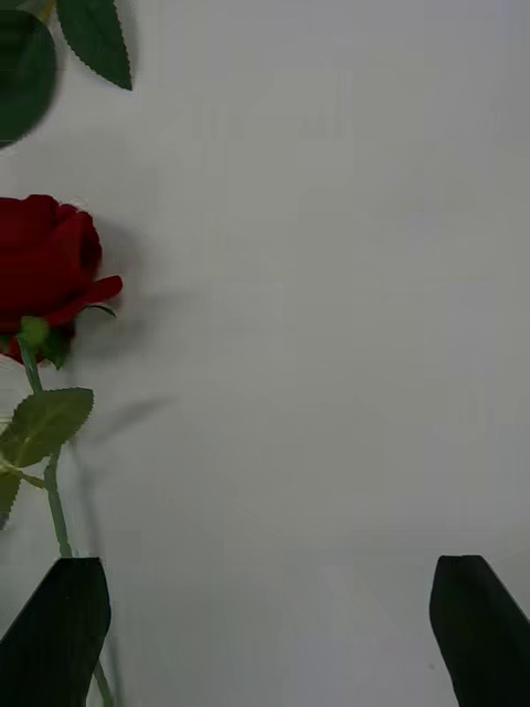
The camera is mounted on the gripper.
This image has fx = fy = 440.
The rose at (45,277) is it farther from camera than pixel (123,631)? No.
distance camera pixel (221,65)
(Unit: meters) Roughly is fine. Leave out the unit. 0.21
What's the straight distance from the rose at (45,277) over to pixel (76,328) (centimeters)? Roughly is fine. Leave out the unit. 5
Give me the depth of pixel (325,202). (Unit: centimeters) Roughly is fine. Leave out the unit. 20
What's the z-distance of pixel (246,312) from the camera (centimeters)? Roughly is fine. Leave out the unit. 22
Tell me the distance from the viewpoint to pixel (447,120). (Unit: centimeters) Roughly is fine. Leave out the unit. 19
